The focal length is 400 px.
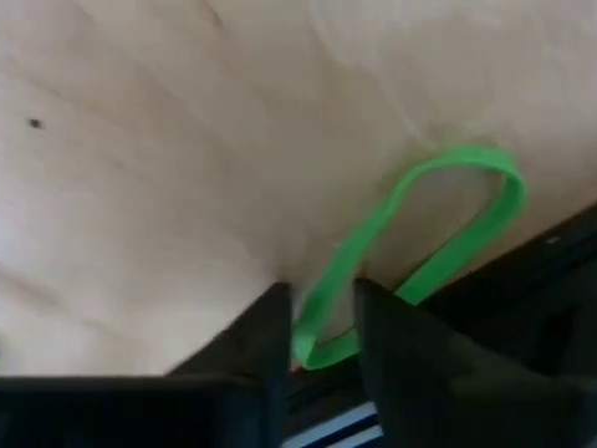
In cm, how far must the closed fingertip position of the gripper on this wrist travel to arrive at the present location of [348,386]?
2.7

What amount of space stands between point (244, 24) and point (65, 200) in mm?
49

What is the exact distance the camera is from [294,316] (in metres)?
0.105

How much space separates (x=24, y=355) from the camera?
4.14 inches

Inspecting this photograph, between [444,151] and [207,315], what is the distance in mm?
70

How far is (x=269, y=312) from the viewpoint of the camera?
3.26 inches

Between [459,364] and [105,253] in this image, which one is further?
[105,253]

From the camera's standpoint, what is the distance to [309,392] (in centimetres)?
11.4

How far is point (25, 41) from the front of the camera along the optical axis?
0.061m

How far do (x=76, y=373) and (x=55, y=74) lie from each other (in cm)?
8.7

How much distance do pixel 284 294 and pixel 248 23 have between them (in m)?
0.057

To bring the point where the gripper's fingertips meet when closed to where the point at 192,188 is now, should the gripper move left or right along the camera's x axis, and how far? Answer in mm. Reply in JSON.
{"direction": "left", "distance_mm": 28}

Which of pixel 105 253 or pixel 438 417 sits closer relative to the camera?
pixel 438 417

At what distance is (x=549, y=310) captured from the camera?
0.304ft

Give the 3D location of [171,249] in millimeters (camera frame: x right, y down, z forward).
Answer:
(-29, 6, 89)

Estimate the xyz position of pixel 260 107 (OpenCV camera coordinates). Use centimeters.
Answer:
(-0.7, -2.1, 7.2)

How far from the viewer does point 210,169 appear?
0.256 feet

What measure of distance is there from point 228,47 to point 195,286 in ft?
0.185

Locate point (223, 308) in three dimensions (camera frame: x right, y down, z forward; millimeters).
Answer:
(-20, 22, 104)

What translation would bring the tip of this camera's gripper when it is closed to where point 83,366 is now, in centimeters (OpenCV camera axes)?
(-6.8, 2.2, 0.3)

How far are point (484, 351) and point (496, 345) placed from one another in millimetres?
35

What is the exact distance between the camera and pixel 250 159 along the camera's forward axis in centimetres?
7.8

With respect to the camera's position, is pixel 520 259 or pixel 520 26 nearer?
pixel 520 26

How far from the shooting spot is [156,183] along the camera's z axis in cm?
7.9

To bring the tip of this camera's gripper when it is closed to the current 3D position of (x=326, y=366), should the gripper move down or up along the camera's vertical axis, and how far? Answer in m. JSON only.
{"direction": "down", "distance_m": 0.021}
